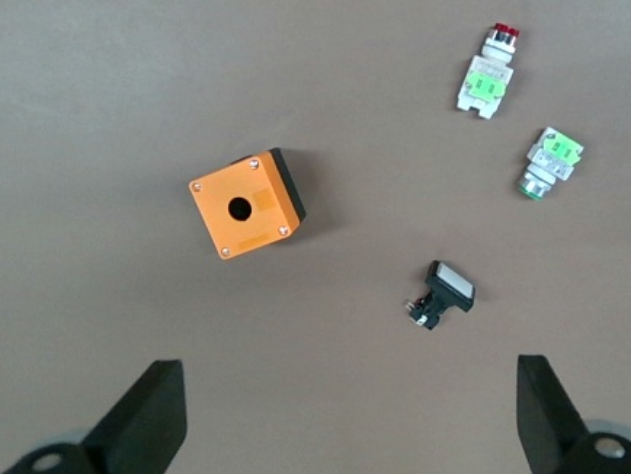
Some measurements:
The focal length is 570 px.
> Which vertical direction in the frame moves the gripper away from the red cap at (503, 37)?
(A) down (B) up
(A) down
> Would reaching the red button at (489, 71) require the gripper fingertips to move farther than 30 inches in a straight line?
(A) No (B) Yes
(A) No
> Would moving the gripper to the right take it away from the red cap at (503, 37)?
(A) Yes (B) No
(B) No
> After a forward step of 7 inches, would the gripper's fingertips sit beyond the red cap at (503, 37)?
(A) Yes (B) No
(B) No
